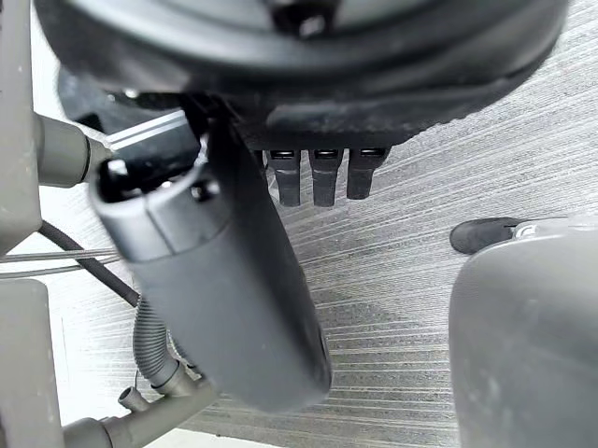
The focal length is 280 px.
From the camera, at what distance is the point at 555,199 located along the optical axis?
466 mm

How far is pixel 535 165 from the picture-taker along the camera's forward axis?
47.9cm

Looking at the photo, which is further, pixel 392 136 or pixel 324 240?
pixel 324 240

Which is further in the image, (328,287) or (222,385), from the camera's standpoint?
(328,287)

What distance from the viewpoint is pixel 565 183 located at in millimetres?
460

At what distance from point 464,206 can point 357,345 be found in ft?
1.240

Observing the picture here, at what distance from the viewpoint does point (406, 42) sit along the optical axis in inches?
1.56

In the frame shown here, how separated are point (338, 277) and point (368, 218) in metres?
0.157

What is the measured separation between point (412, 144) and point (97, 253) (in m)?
0.607

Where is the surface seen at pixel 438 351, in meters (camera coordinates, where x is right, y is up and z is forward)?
(0.272, -0.246, 0.563)

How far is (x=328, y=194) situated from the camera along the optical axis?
7.10 inches

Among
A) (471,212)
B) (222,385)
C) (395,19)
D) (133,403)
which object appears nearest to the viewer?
(395,19)

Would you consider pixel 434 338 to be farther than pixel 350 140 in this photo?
Yes

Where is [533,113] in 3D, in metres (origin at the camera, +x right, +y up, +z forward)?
(0.398, 0.201, 0.479)

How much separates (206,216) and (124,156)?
2.1 centimetres

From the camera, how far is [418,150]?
572mm

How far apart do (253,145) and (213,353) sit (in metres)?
0.060

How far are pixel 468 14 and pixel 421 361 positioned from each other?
2.161 feet

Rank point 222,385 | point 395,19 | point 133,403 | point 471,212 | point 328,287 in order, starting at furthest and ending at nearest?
point 328,287
point 471,212
point 133,403
point 222,385
point 395,19

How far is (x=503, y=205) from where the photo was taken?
50.3 cm

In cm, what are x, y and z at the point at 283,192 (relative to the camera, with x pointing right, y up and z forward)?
(-1.3, 2.3, 17.9)

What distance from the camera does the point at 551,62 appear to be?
466 mm

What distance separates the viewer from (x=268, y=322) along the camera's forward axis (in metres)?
0.060
